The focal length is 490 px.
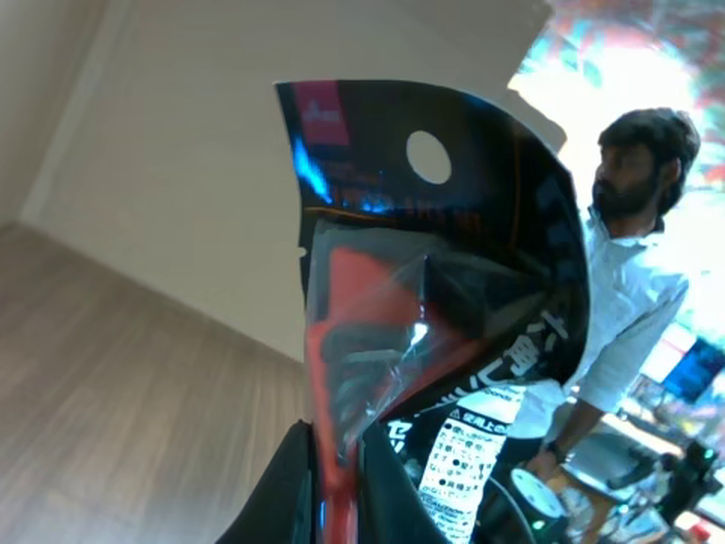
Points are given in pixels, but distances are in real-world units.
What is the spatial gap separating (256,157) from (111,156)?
243 mm

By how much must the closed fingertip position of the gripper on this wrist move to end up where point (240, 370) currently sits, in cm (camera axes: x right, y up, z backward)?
(-21.1, -14.2, -76.7)

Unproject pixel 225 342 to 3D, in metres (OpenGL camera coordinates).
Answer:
(-0.257, -0.132, -0.909)

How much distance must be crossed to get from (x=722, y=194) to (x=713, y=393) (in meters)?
1.177

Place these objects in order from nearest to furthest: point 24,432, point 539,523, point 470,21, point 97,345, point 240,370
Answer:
point 539,523 < point 24,432 < point 97,345 < point 470,21 < point 240,370

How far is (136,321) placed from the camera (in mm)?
803

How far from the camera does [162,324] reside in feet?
2.738

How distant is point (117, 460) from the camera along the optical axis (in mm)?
567

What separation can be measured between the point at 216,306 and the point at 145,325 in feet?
0.479

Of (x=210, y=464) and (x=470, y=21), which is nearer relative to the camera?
(x=210, y=464)

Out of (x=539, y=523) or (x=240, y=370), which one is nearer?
(x=539, y=523)

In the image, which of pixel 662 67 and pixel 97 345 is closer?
pixel 97 345

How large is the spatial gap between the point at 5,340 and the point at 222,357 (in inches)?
13.37

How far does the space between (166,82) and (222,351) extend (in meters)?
0.465

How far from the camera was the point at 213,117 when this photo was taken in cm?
79.5

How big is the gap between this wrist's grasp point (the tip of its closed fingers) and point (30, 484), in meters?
0.547

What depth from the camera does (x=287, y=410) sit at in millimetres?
848

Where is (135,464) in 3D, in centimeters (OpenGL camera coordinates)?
(-27.5, -23.3, -57.7)

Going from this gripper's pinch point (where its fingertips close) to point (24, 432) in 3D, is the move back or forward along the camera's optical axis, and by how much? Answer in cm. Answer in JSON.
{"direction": "forward", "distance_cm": 42.8}

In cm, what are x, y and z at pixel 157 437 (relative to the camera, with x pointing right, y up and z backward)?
(-26.9, -21.7, -62.9)

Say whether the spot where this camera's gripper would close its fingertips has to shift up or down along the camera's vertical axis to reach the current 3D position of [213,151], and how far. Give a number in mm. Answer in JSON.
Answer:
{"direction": "up", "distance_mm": 237}

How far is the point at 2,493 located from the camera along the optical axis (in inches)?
18.09

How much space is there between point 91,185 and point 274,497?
89.8 cm

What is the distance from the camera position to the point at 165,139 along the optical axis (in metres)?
0.801

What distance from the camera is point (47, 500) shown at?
0.480 meters

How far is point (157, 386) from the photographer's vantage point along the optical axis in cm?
70.9

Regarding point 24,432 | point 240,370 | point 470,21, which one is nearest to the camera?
point 24,432
